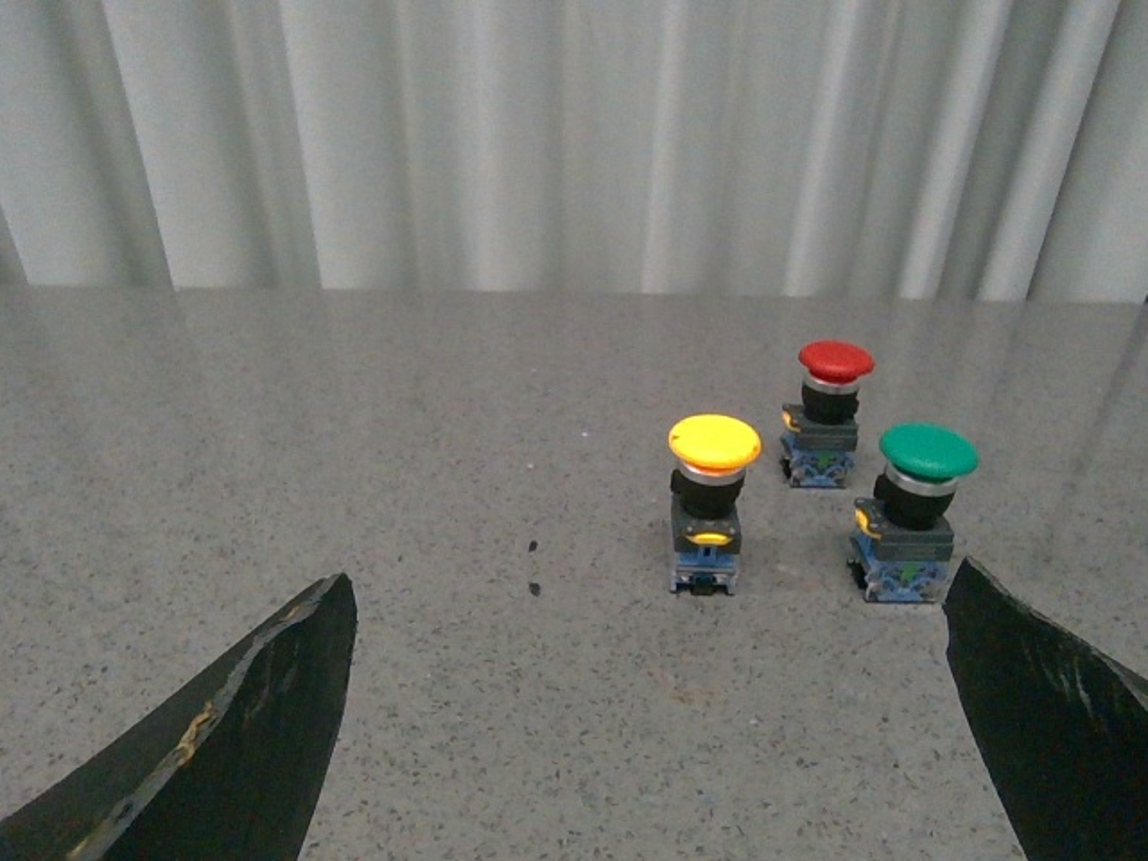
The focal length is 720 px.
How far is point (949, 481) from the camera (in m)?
0.287
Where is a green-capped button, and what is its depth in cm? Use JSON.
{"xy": [930, 452], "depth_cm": 29.1}
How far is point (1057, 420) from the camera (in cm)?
47.0
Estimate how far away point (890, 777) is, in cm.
24.3
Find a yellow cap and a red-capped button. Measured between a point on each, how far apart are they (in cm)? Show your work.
Yellow cap: pixel (723, 443), depth ≈ 29.3 cm
Red-capped button: pixel (834, 363), depth ≈ 36.5 cm
Offset in the image plane ≈ 8.3 cm
Depth offset = 36.5 - 29.3 = 7.2 cm
Distance = sqrt(offset in the image plane^2 + depth offset^2) = sqrt(8.3^2 + 7.2^2) = 11.0 cm
